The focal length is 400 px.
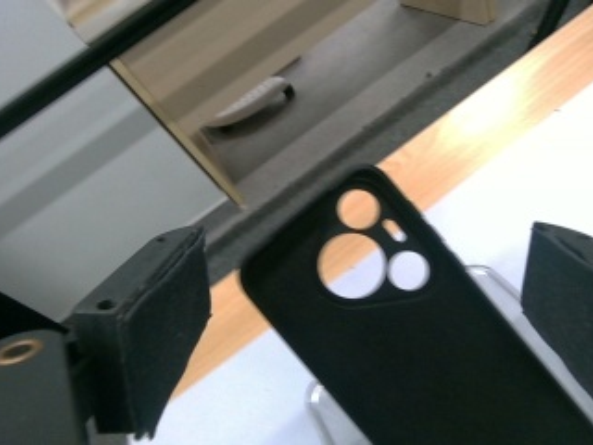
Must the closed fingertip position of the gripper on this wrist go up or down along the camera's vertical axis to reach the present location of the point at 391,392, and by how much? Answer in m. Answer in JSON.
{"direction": "down", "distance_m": 0.067}

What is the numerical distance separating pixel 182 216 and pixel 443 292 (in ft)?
4.284

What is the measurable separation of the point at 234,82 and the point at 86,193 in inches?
21.66

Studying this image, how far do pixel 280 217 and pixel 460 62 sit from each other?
0.864 m

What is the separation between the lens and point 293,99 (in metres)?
1.791

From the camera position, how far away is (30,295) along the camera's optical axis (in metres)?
1.332

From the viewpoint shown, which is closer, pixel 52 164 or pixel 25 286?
pixel 52 164

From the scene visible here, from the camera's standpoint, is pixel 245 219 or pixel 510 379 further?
pixel 245 219

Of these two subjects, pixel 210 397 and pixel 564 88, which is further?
pixel 564 88

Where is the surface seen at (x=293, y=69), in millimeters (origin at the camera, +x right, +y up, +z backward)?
(-11, 746, -1964)

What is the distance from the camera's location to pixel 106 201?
1.257 meters

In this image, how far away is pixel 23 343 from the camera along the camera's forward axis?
6.5cm

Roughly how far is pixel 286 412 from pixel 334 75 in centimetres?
169.4

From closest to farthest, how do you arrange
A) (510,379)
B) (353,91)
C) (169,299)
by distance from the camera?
(169,299) → (510,379) → (353,91)

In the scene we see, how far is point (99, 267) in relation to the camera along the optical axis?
1.377 metres

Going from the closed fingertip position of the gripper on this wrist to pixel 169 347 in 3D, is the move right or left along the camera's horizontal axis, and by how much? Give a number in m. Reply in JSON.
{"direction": "left", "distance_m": 0.042}

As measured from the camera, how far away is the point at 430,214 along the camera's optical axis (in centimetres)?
29.7

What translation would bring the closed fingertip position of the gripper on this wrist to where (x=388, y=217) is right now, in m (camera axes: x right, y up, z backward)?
(0.023, 0.010, -0.066)

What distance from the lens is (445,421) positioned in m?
0.171

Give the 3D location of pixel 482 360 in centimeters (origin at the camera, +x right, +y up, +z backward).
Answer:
(8.2, -6.1, -17.0)

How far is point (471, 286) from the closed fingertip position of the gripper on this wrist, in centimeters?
8.6

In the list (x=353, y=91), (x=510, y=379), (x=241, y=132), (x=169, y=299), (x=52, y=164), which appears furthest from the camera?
(x=241, y=132)

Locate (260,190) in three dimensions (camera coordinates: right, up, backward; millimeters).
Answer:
(-130, 119, -1495)

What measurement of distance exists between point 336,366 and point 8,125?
34.36 inches

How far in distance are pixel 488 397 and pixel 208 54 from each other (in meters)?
1.202

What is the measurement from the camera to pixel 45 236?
4.078 feet

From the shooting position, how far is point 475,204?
28.4 centimetres
